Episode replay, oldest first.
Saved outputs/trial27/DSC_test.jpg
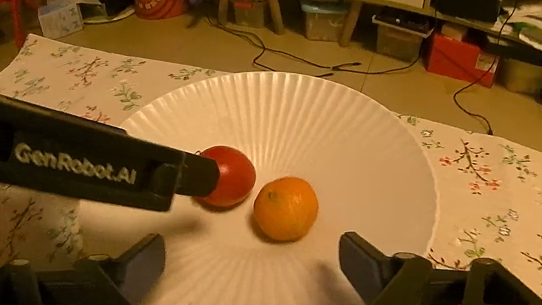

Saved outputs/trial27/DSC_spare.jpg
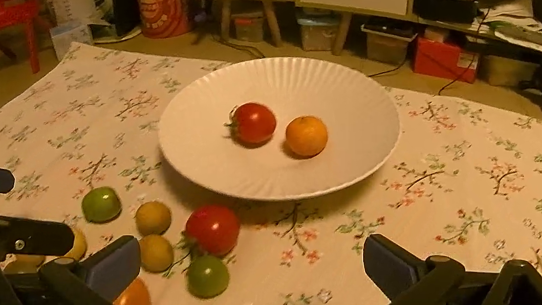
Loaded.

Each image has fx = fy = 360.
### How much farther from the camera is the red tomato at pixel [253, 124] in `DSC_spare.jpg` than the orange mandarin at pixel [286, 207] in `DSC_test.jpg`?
11.9cm.

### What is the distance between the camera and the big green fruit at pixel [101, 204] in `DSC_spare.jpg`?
Approx. 27.6cm.

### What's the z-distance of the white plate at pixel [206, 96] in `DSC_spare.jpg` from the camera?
Approx. 36.7cm.

